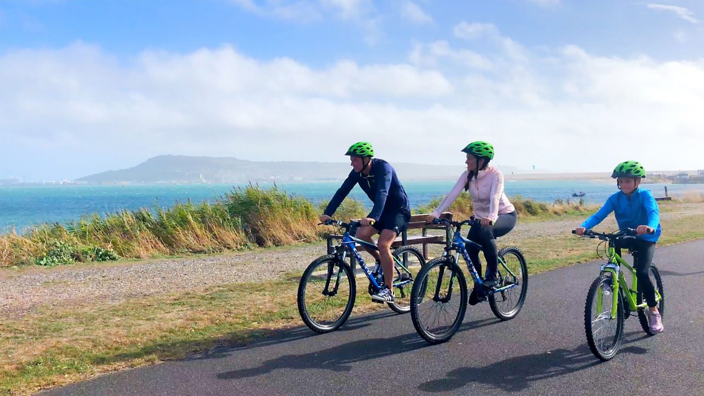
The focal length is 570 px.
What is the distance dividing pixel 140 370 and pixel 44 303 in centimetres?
389

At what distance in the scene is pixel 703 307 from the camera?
22.6ft

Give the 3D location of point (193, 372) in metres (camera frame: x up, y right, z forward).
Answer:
(-1.47, -1.33, 4.81)

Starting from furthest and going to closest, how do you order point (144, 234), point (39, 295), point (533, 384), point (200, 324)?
1. point (144, 234)
2. point (39, 295)
3. point (200, 324)
4. point (533, 384)

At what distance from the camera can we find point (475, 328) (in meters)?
6.21

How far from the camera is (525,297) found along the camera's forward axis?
7.03m

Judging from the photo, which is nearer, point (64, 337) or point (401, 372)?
point (401, 372)

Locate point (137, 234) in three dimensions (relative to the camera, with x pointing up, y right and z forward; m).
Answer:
(-0.93, -5.48, 14.58)

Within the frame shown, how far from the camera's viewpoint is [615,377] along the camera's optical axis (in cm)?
463

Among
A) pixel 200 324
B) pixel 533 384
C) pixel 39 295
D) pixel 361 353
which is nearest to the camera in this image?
pixel 533 384

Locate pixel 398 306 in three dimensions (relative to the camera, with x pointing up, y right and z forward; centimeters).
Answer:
(-129, 55, 680)

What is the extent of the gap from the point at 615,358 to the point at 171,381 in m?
3.84

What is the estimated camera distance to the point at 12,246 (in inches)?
522

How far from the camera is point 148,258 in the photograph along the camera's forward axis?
44.6 ft

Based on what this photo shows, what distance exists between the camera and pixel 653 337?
5.71m

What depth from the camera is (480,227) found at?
610 cm

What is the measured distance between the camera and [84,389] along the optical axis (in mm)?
4438

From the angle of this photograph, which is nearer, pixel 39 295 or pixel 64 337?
pixel 64 337

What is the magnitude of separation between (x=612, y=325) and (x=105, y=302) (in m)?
6.34

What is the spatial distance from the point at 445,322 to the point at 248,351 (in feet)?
6.51

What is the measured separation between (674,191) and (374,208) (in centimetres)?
7662

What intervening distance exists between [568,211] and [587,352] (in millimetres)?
24418
